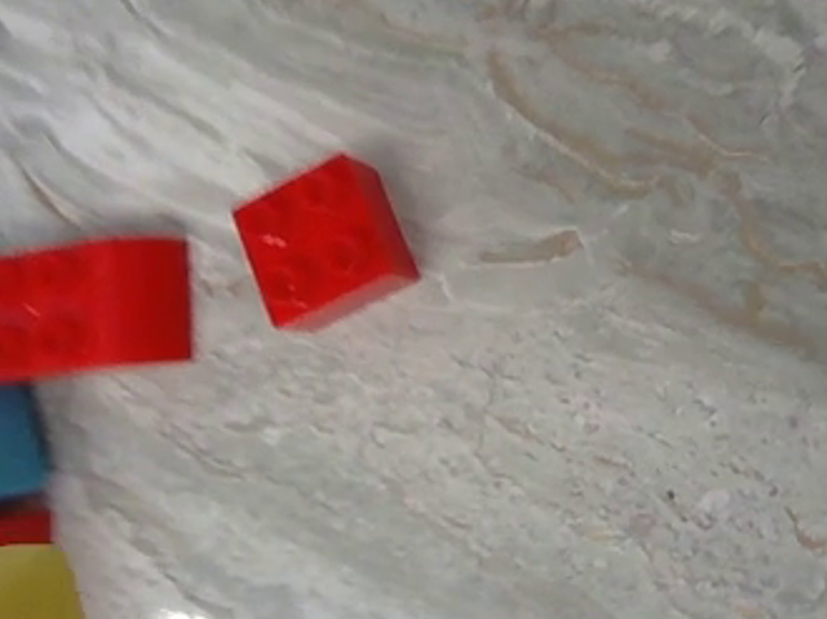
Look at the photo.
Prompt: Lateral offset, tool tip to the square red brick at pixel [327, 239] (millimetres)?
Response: About 50 millimetres to the left.

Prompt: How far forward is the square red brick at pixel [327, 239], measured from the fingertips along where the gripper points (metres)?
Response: 0.130 metres more.

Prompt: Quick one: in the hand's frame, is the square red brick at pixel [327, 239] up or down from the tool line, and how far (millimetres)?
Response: The gripper should go 29 millimetres down.

